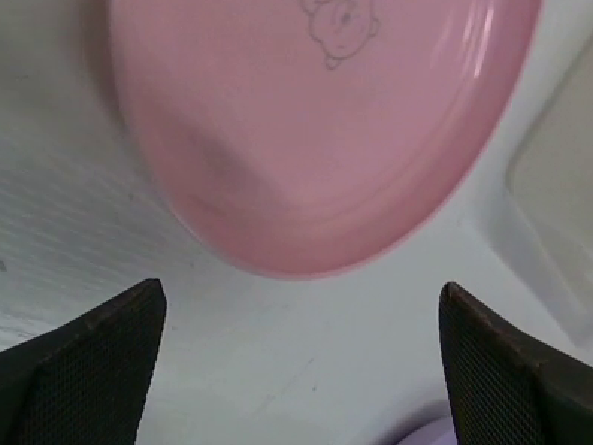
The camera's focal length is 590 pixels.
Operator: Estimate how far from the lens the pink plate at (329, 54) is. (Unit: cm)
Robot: 22.6
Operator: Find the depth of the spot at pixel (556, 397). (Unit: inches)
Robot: 3.0
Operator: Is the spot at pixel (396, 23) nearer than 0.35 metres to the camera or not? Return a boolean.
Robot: True
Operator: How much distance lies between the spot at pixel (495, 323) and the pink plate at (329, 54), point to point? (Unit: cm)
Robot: 14.4
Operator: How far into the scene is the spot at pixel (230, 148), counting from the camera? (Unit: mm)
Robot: 214
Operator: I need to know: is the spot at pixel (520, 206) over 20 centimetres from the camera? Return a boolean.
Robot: True
